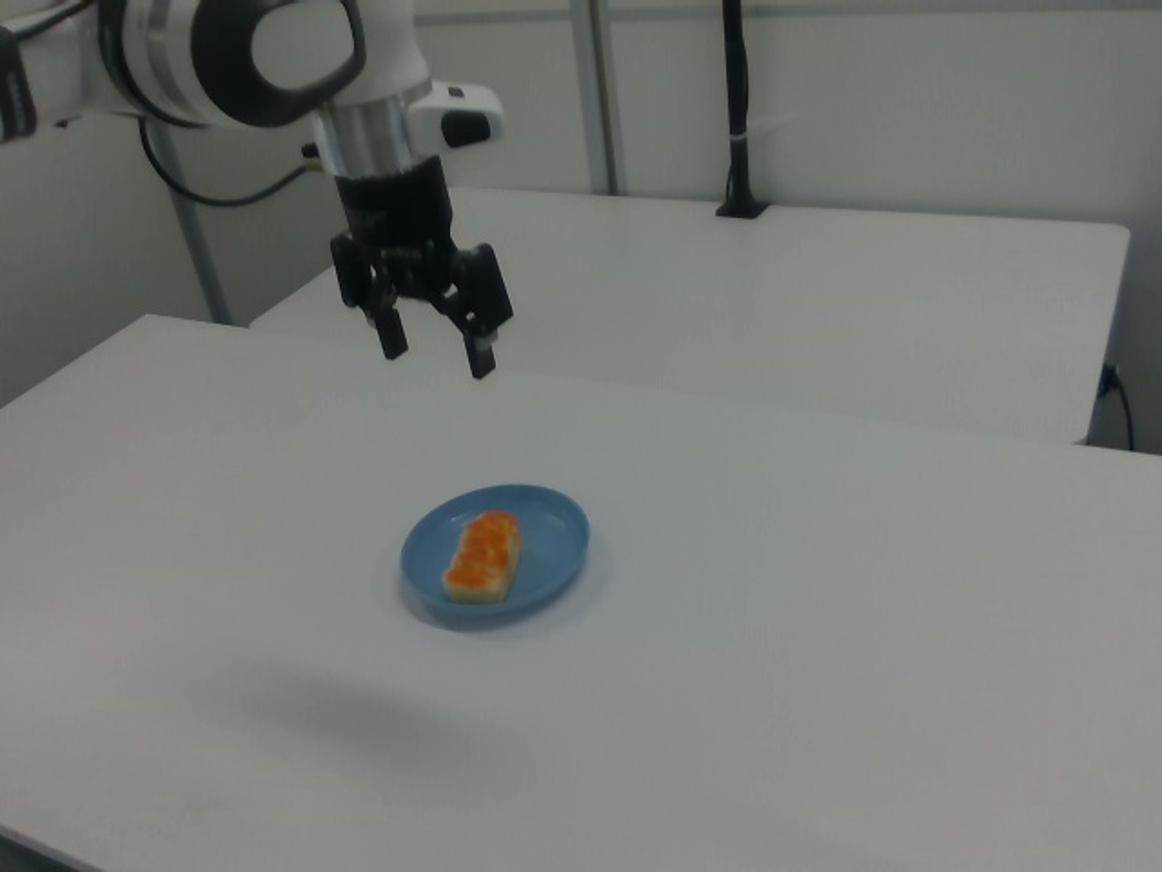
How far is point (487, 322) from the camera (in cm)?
79.0
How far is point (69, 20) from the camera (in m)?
0.667
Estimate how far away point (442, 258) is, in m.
0.786
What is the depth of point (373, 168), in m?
0.735
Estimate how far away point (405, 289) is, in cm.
82.3
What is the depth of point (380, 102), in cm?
71.4
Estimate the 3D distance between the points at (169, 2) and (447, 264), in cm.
24.6
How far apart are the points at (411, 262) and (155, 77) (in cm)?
21.6
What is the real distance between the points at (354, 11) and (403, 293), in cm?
21.6
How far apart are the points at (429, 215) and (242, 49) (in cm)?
18.5
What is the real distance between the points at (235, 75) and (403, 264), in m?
0.210
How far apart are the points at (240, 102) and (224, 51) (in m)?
0.029
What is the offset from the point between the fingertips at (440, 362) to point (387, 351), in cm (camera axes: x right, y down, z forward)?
-4.4, -1.0, 1.3
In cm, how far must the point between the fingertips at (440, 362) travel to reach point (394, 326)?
5.0
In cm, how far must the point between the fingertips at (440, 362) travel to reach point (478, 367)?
5.1
